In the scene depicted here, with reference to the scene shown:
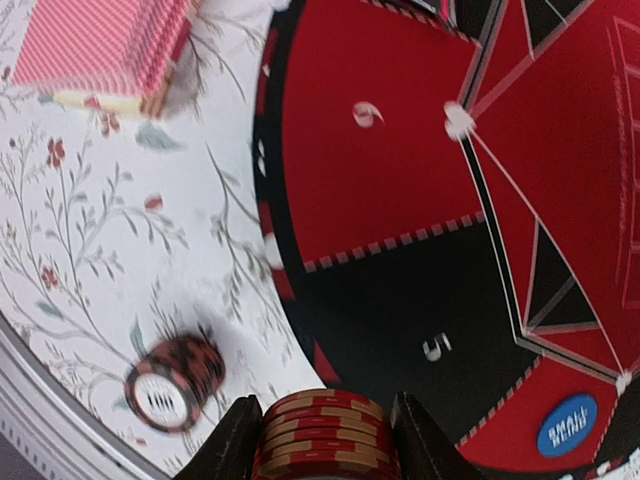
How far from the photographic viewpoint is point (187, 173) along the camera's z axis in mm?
155

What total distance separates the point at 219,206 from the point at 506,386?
7.01 inches

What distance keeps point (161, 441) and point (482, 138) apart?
0.824 feet

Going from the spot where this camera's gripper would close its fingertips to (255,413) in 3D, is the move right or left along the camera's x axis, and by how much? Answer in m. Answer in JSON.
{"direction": "left", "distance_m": 0.021}

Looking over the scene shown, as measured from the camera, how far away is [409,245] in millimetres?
151

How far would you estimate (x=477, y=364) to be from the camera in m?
0.156

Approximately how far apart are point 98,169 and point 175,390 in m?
0.122

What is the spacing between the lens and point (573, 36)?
134 millimetres

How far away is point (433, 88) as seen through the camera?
5.64 inches

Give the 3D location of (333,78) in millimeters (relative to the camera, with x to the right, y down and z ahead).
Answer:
(5, -73, 145)

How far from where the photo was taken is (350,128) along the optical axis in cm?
14.7

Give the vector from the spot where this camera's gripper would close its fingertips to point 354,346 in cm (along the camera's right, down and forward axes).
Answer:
(1.4, 0.0, 6.4)

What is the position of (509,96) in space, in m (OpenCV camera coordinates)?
(0.093, -0.070, 0.141)

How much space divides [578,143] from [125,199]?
242mm

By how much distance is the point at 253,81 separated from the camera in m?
0.149

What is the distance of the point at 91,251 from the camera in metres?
0.162

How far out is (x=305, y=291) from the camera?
0.511 feet

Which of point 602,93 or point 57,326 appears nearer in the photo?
point 602,93

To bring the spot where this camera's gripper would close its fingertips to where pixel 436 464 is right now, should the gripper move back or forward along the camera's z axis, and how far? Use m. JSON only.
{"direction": "back", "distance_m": 0.036}

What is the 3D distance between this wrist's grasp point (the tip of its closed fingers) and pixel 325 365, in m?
0.067

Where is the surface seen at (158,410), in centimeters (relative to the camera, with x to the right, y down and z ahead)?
(-7.4, 7.8, 12.9)

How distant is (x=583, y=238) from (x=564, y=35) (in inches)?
4.53

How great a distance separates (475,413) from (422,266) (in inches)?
3.66
